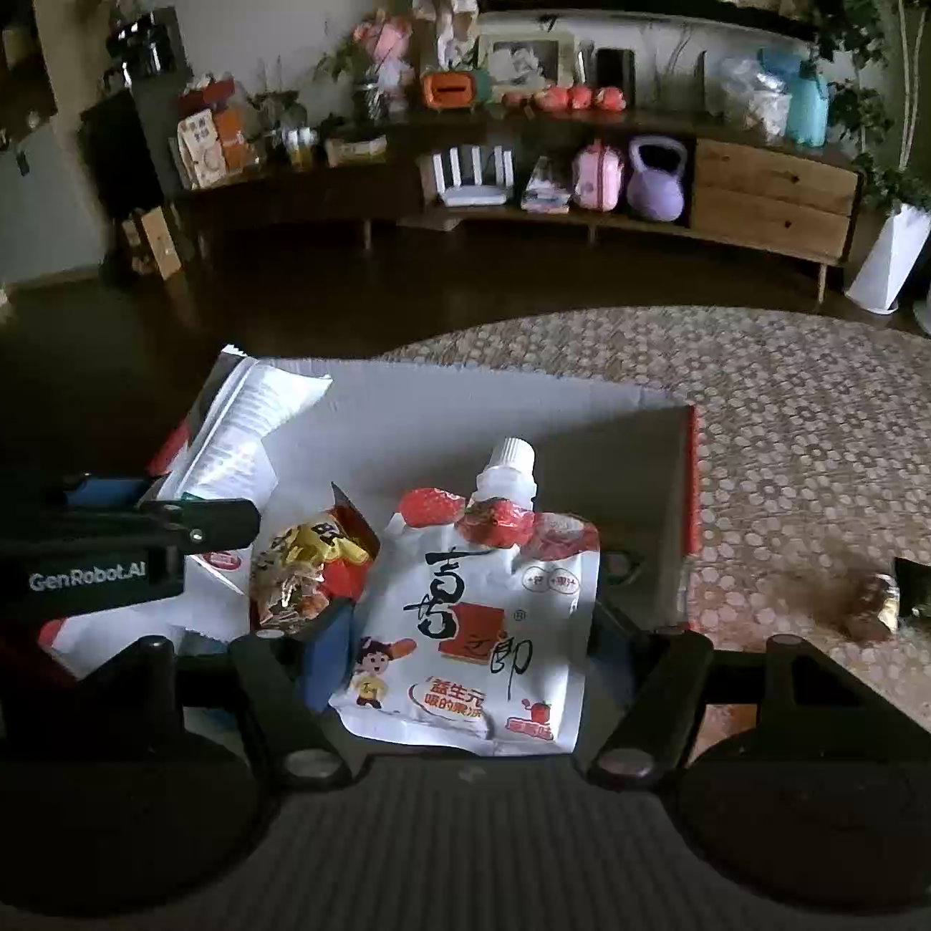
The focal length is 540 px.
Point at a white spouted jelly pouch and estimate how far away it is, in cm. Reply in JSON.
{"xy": [473, 615], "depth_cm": 13.2}
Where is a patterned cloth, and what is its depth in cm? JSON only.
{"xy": [839, 450], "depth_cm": 35.3}
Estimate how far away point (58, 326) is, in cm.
193.4
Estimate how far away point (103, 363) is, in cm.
160.6
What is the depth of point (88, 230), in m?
2.008
